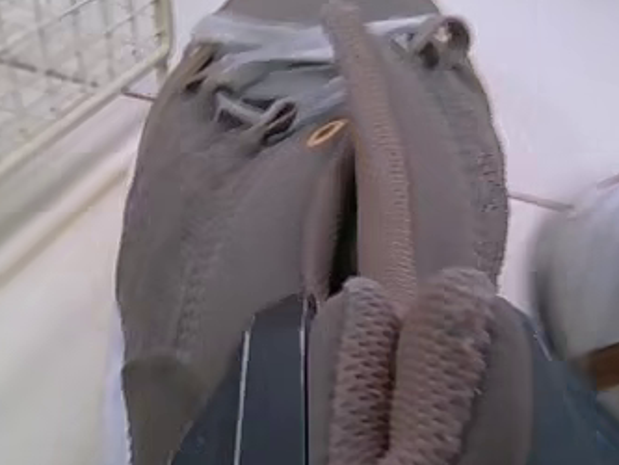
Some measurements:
Is the surface at <261, 93> further back in the scene than the surface at <261, 246>?
Answer: Yes.
Find the distance between the surface at <534, 205> and the camera. Report lengths in centimetres.
Answer: 26.0 centimeters.
Find the distance between the surface at <534, 205> and the surface at <337, 425>. Report lengths in centimetres.
Answer: 21.3 centimeters.
